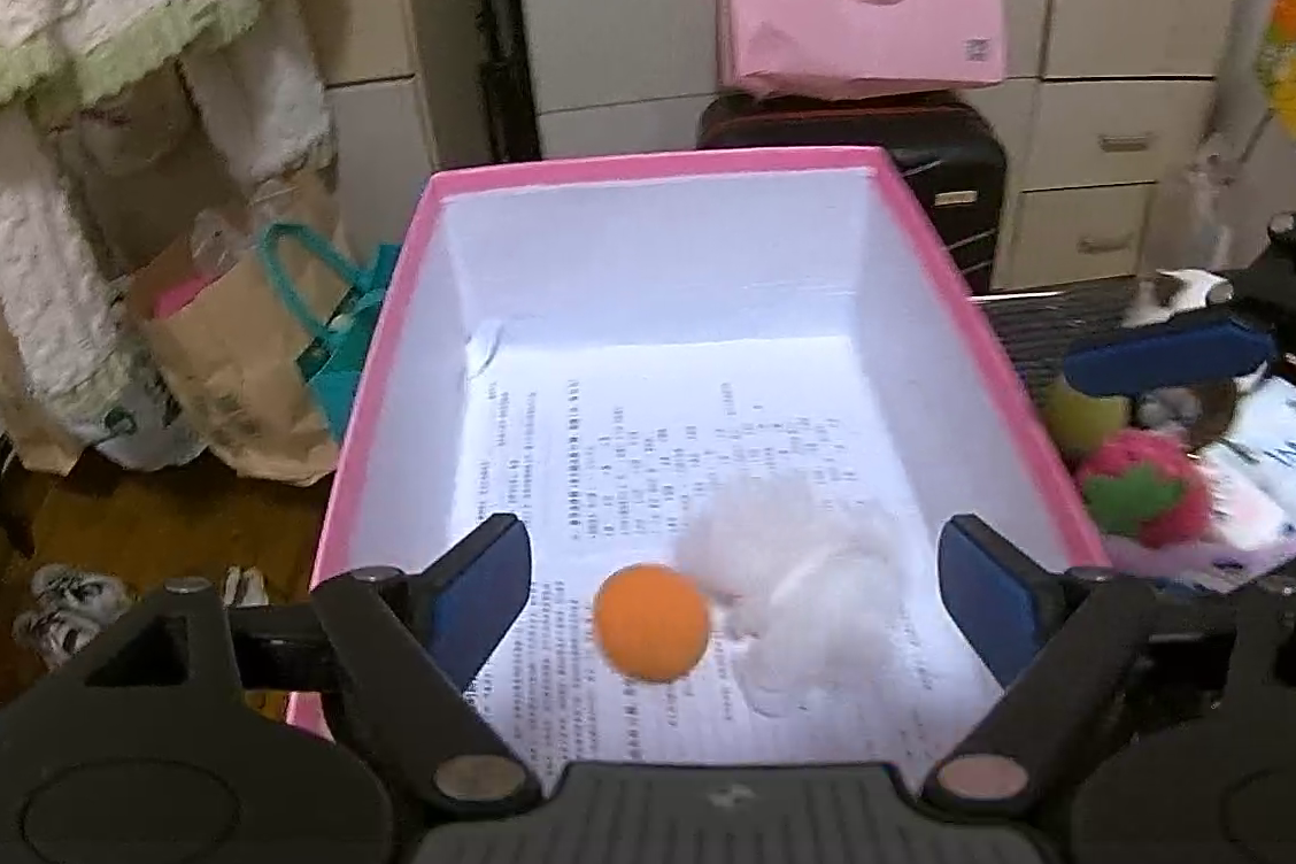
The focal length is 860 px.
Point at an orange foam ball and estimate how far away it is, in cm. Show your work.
Pixel: (654, 616)
Edge pixels: (592, 623), (711, 623)
Size in the image = 711 - 592 = 119 px
Physical size: about 4.0 cm
Depth = focal length * physical size / size in the image = 860 * 4.0 / 119 = 28.9 cm
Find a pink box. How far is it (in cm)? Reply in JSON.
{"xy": [957, 298], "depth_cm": 29.5}
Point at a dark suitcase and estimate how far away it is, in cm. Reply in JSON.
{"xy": [932, 161], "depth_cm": 91.8}
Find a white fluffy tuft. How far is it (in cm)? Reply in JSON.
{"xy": [802, 572], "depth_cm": 27.0}
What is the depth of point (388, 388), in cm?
27.4
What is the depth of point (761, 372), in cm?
42.0
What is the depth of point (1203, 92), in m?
1.175
